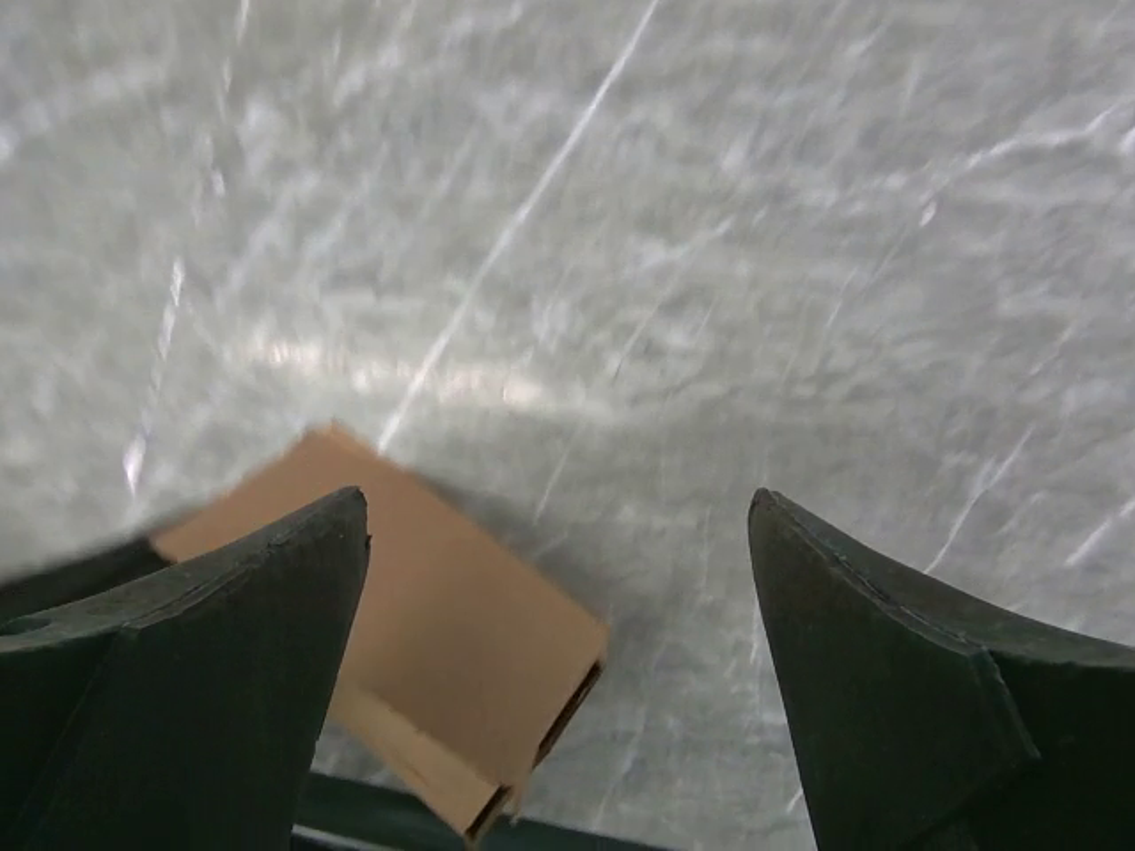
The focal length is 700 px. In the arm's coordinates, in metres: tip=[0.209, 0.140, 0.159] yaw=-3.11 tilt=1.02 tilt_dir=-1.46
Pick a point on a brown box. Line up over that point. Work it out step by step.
Brown box: at (470, 660)
Going straight down, the gripper lands at: (616, 514)
Error right in the picture ~ -0.032 m
Error up in the picture ~ -0.042 m
Picture right, in the arm's axes = (cos(yaw), sin(yaw)) = (cos(-3.11), sin(-3.11)) = (-1.000, -0.032)
Picture up, in the arm's axes = (-sin(yaw), cos(yaw)) = (0.032, -1.000)
Move = error right * picture right + error up * picture up = -0.032 * (-1.000, -0.032) + (-0.042) * (0.032, -1.000) = (0.031, 0.043) m
New position = tip + move = (0.209, 0.140) + (0.031, 0.043) = (0.240, 0.183) m
Distance to move = sqrt(0.031**2 + 0.043**2) = 0.053 m
Already lined up (within 0.02 m)? 0.053 >= 0.02, so no
